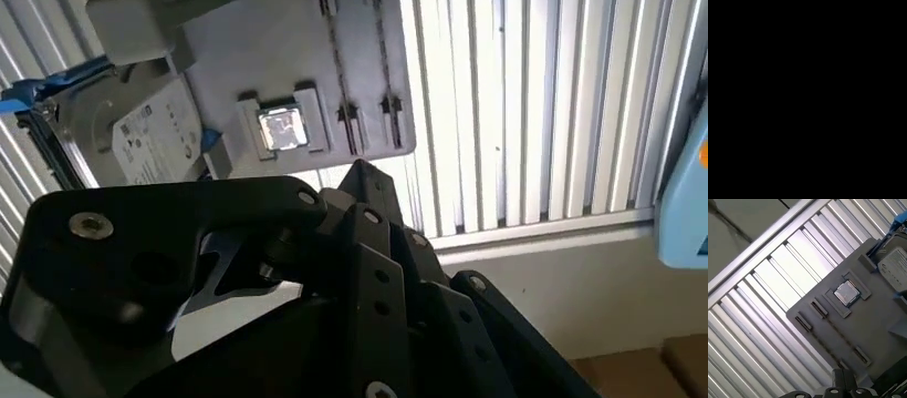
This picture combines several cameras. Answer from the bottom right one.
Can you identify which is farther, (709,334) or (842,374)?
(709,334)

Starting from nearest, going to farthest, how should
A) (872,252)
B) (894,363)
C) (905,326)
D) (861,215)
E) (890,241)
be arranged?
(890,241) → (905,326) → (872,252) → (894,363) → (861,215)

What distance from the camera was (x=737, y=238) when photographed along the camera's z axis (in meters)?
1.13

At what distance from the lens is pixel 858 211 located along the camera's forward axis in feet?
1.23

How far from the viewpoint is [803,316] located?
0.36m

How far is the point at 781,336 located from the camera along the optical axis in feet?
1.24

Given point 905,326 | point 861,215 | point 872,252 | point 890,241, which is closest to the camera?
point 890,241

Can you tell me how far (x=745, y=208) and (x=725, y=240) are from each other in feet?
0.65

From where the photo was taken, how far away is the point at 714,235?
45.23 inches

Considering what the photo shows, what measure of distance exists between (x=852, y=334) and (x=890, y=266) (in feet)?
0.43

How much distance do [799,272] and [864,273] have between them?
114mm

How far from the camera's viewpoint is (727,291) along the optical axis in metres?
0.39

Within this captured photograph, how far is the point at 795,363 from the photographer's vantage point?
14.65 inches

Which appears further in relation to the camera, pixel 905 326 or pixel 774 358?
pixel 774 358

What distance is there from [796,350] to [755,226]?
3.062 feet

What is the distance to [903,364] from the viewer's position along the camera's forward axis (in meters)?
0.30

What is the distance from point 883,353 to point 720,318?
29.7 centimetres

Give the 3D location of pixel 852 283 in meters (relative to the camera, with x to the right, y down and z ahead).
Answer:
(0.077, -0.026, 0.355)

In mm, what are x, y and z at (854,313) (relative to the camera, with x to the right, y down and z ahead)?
(82, 27, 360)

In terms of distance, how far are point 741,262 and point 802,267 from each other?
0.11 m

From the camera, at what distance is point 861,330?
14.09 inches

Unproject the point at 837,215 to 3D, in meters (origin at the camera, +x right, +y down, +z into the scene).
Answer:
(0.054, -0.146, 0.378)

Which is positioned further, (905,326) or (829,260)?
(829,260)
